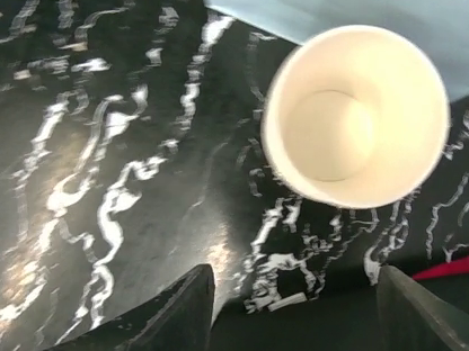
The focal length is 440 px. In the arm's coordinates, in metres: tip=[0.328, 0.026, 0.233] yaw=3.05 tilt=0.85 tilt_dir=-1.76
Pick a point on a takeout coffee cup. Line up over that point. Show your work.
Takeout coffee cup: pixel (356, 117)
Going straight down, the gripper lands at: (269, 234)
Gap right in the picture: about 0.058 m
Gap up in the picture: about 0.084 m
Picture right, in the arm's axes = (cos(yaw), sin(yaw)) = (cos(3.05), sin(3.05)) = (-0.996, 0.091)
Picture up, in the arm's axes = (-sin(yaw), cos(yaw)) = (-0.091, -0.996)
Move = gap right * picture right + gap up * picture up = 0.058 * (-0.996, 0.091) + 0.084 * (-0.091, -0.996) = (-0.065, -0.078) m
Target = tip + move = (0.328, 0.026) + (-0.065, -0.078) = (0.263, -0.052) m
Distance to move = sqrt((-0.065)^2 + (-0.078)^2) = 0.102 m
Lined up before moving (within 0.02 m)? 0.102 >= 0.02, so no
